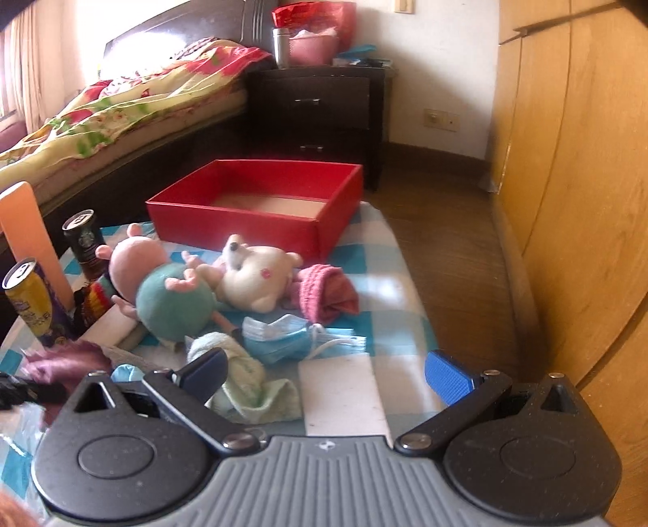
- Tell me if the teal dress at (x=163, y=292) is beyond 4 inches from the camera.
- yes
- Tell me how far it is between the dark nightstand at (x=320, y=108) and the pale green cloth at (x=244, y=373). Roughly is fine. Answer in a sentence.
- I get 39 inches.
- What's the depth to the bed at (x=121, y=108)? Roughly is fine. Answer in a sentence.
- The bed at (x=121, y=108) sits about 22 inches away.
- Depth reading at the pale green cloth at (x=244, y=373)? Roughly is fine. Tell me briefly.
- Looks like 8 inches.
